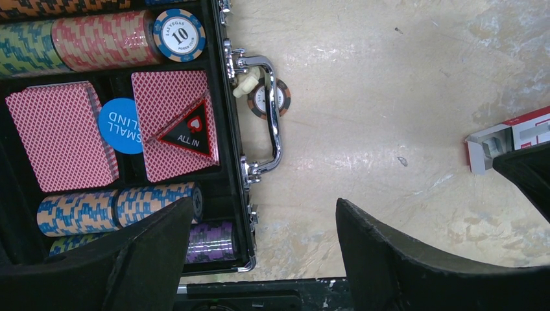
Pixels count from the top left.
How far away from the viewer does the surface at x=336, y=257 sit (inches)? The depth is 12.6 in.
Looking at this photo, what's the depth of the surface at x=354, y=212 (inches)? 4.6 in or so.
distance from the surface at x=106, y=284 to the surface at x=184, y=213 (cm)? Roughly 6.1 cm.
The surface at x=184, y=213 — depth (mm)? 132 mm.
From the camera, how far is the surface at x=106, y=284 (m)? I'd say 0.071 m.
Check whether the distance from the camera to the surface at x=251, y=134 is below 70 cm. Yes
